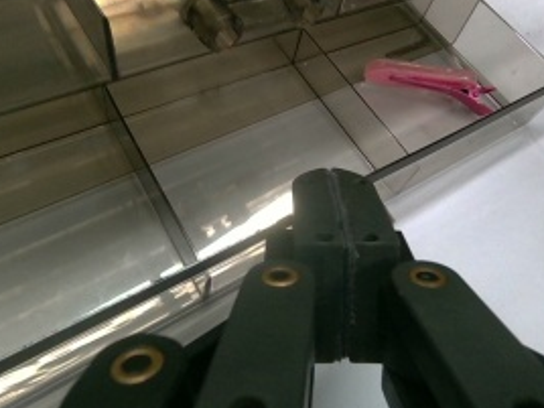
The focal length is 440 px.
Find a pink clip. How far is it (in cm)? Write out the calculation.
Location: (451, 82)
Endpoints: (370, 61), (481, 95)
Span in pixels = sqrt((481 - 370)^2 + (95 - 61)^2) = 116 px
Actual span: about 4.9 cm
Depth = focal length * actual span / span in pixels = 440 * 4.9 / 116 = 18.6 cm
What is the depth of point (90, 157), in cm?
13.6
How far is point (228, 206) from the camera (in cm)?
13.8
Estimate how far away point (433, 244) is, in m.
0.145
